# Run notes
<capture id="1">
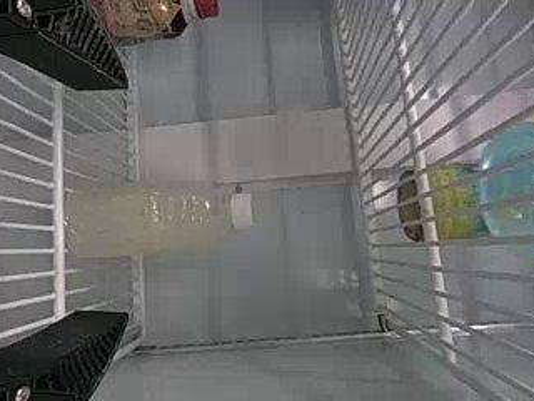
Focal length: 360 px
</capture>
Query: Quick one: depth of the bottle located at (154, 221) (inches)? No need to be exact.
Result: 11
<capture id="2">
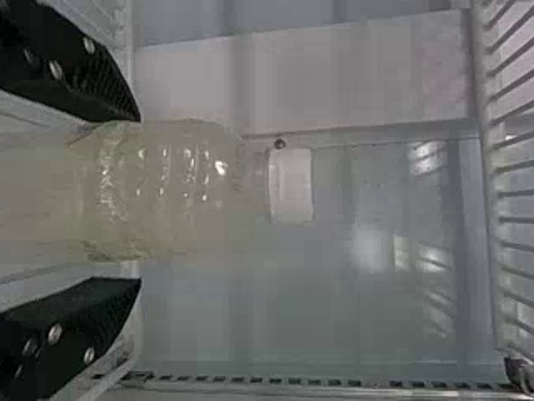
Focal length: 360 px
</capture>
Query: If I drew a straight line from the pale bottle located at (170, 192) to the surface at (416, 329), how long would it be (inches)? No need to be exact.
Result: 9
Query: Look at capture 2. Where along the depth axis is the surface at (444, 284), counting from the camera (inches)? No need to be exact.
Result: 11
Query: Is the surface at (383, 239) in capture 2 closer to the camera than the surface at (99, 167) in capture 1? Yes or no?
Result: Yes.
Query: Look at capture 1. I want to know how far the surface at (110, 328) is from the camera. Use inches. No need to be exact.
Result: 6
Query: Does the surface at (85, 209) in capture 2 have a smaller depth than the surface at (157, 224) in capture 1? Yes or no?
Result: Yes.
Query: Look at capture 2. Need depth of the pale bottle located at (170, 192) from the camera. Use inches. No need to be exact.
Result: 6
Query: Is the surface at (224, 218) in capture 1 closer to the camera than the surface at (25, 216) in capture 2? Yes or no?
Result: No.
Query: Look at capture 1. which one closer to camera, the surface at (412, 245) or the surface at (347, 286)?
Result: surface at (412, 245)
